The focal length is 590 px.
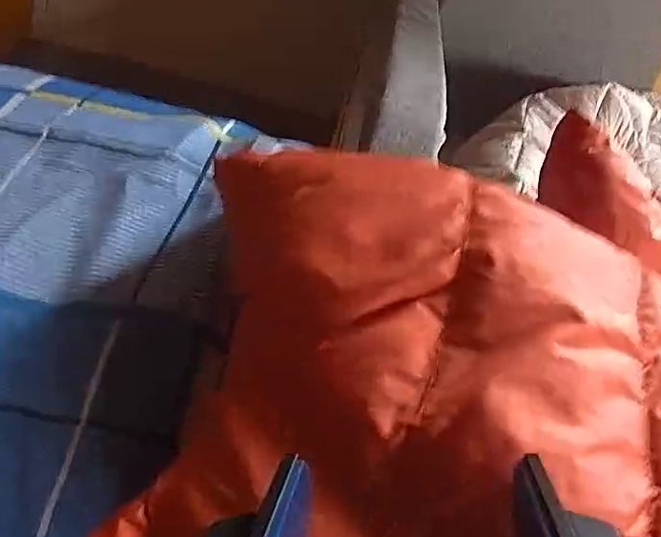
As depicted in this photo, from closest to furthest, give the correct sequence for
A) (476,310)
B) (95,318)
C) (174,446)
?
1. (476,310)
2. (174,446)
3. (95,318)

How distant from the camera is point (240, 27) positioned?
125.3cm

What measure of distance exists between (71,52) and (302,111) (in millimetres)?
652

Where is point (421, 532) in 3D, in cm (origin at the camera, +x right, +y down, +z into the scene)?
(2.0, 6.2, 12.7)

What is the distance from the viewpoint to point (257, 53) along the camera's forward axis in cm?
128.2

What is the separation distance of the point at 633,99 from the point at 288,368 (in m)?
0.76

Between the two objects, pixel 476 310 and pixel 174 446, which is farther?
pixel 174 446

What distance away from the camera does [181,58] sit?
1.32 m

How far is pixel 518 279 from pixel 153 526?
0.389ft

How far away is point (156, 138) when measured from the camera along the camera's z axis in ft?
1.03

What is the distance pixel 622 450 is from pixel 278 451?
0.09 m

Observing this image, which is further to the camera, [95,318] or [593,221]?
[593,221]

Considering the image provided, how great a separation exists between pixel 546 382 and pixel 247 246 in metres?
0.10

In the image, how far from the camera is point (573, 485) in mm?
119

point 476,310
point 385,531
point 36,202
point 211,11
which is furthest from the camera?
point 211,11

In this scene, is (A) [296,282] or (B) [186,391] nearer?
(A) [296,282]

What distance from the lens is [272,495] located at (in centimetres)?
9.7

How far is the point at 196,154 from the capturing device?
0.31 metres

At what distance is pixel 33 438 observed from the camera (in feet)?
0.58

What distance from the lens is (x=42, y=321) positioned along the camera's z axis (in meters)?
0.21

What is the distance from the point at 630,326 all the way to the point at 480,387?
5.8 cm

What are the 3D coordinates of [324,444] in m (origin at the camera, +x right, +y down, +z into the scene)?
(-0.002, 0.044, 0.142)

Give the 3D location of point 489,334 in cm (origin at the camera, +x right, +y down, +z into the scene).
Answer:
(4.1, 1.7, 14.9)
